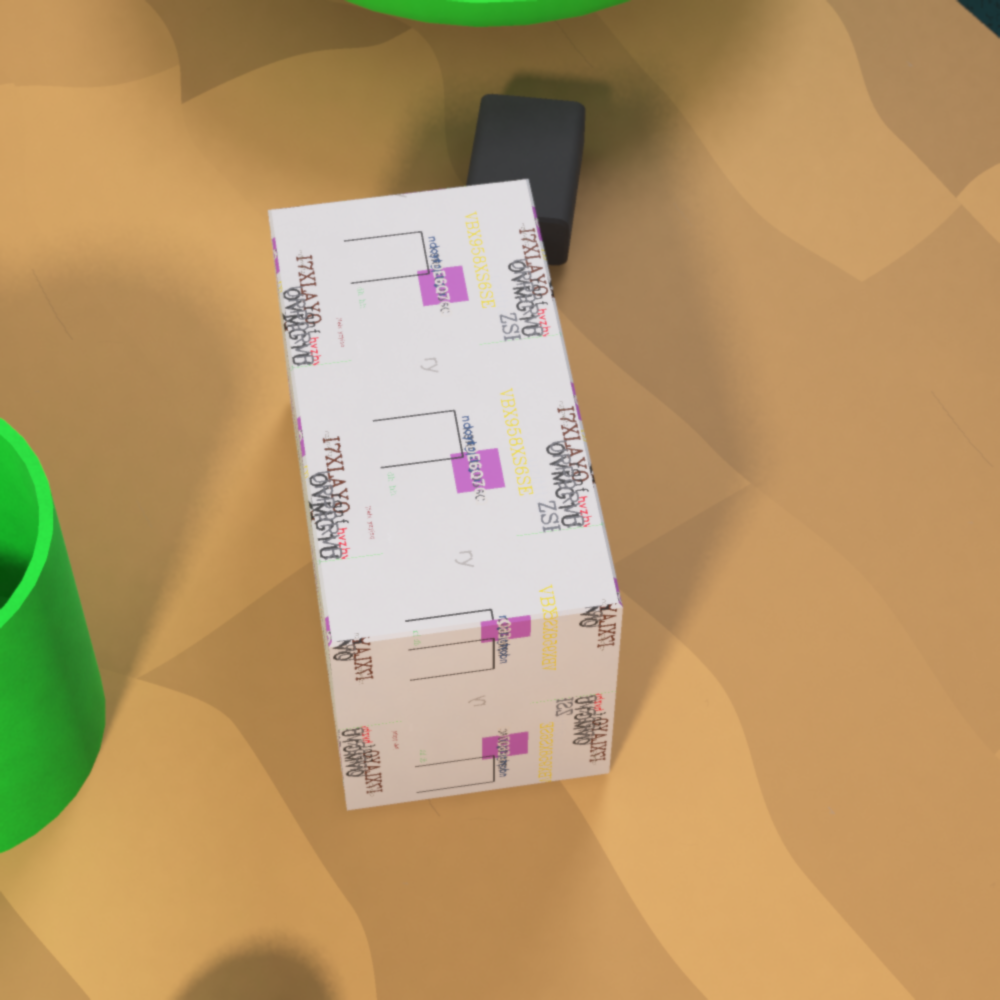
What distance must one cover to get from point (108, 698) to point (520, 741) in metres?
0.105

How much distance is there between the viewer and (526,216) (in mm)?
576

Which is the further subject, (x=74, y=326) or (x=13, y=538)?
(x=74, y=326)

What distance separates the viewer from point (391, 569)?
521 millimetres

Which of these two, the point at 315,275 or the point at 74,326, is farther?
the point at 74,326

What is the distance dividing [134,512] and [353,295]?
98mm

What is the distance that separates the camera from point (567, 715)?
1.811ft

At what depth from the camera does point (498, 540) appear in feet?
1.723

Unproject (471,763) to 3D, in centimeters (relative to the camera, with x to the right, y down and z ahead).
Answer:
(-0.7, 6.1, 56.4)

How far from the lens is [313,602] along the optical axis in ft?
1.990

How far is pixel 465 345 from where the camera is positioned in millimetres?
555

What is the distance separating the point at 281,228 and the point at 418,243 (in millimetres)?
33

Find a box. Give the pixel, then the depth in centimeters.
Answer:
[446, 495], 53.2 centimeters

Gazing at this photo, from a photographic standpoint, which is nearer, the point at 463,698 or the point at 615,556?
the point at 463,698

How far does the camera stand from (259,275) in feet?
2.183

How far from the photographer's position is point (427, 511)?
529 millimetres

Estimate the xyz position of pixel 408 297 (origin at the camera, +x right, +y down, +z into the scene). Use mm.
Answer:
(-21, -47, 563)
